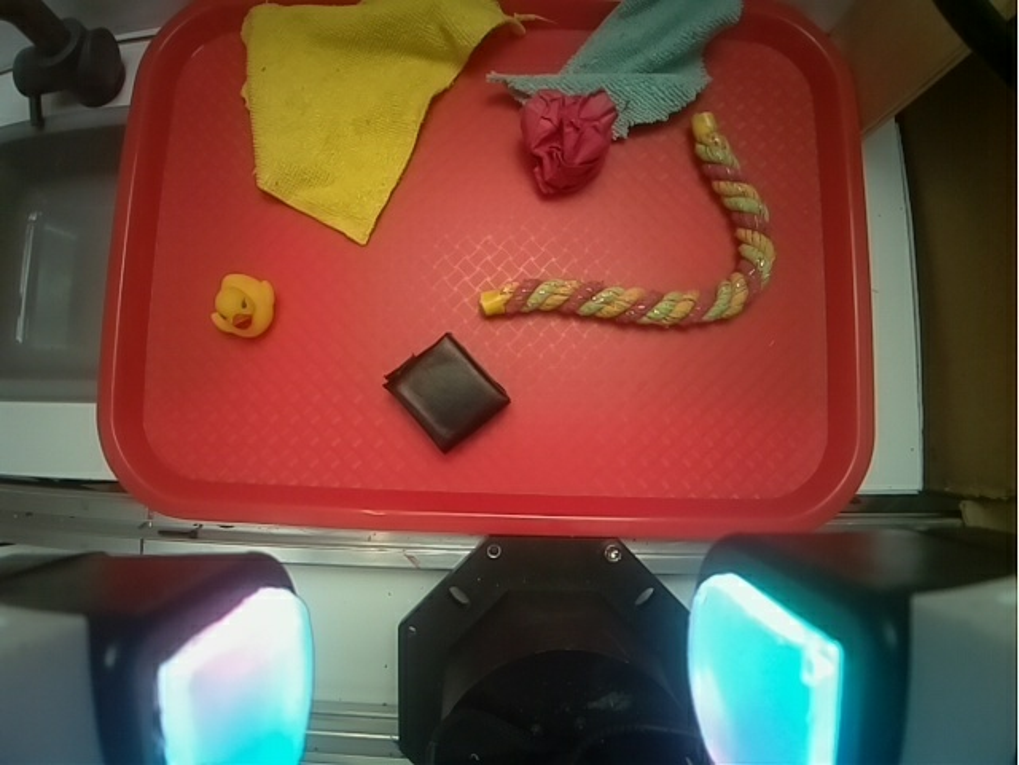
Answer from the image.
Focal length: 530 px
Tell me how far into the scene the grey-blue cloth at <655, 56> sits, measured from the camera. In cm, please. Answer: 28.3 cm
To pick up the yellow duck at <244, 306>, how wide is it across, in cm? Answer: 3.0 cm
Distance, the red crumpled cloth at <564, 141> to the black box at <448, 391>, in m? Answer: 0.138 m
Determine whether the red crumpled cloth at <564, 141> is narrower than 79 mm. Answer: yes
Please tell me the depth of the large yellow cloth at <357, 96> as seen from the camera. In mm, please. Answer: 289 mm
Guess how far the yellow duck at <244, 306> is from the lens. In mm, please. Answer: 266 mm
